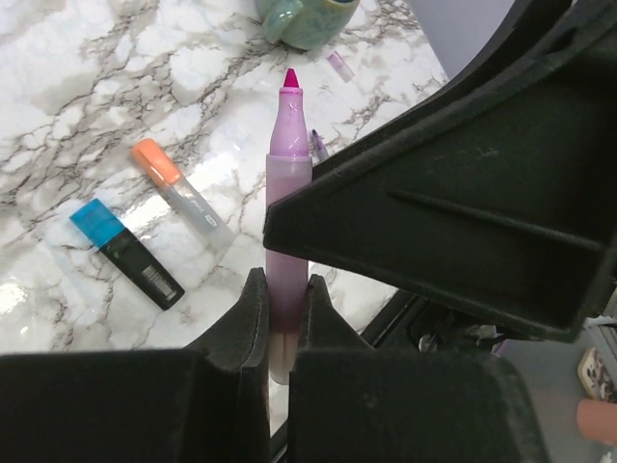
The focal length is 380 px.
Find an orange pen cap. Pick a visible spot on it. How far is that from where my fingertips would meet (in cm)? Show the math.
Where the fingertips would meet: at (294, 283), depth ≈ 14.9 cm
Orange pen cap: at (148, 154), depth ≈ 32.1 cm
Forward = object depth - fingertip depth = 32.1 - 14.9 = 17.2 cm
Right of the fingertips ≈ -13.2 cm
Down from the fingertips ≈ -8.8 cm
Total distance = √(forward² + right² + down²) = √(17.2² + (-13.2)² + (-8.8)²) = 23.4 cm
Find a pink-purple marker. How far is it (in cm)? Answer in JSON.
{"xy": [287, 161], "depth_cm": 11.4}
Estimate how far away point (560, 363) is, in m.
0.635
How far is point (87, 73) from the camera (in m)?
0.322
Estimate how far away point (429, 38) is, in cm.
63.9
